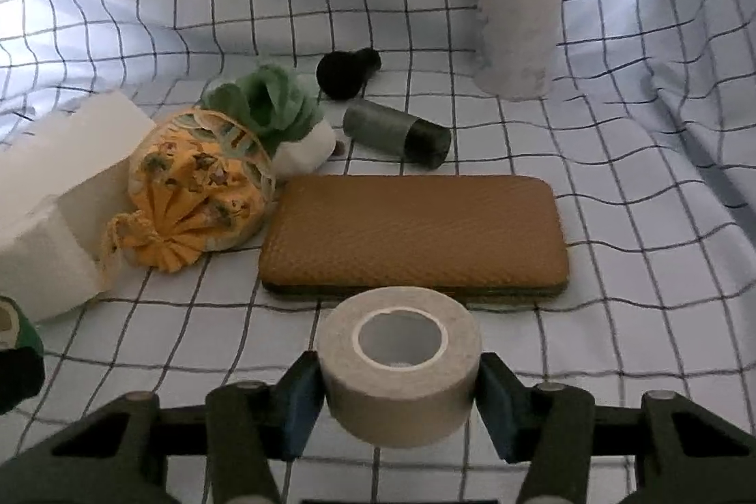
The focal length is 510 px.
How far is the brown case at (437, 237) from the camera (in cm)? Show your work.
Physical size: about 15.0 cm
Edge pixels: (265, 232), (565, 241)
Apparent size = sqrt((565 - 265)^2 + (241 - 232)^2) = 300 px
Distance from the camera = focal length * physical size / apparent size = 510 * 15.0 / 300 = 25.5 cm
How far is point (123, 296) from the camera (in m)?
0.248
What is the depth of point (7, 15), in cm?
34.2
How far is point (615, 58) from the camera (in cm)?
38.1
